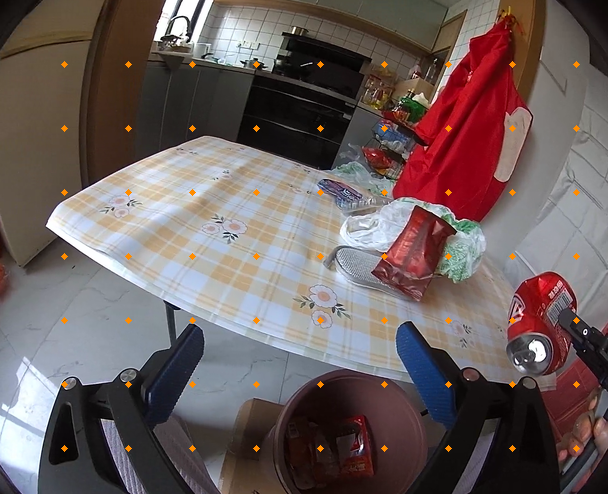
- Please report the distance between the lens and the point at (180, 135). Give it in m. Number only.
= 1.563
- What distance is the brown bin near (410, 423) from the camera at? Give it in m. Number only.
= 0.308
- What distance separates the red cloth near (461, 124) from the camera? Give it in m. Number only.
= 0.563
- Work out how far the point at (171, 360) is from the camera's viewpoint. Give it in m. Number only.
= 0.074
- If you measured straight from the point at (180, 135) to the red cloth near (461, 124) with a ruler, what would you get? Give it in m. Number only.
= 1.820
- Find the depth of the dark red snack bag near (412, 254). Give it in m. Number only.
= 0.334
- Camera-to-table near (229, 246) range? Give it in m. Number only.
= 0.328
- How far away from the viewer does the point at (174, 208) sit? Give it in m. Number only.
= 0.347
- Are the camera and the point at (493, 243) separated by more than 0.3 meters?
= yes
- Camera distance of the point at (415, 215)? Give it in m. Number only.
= 0.357
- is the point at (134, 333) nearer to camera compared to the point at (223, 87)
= yes
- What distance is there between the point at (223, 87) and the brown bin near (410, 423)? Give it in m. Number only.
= 2.378
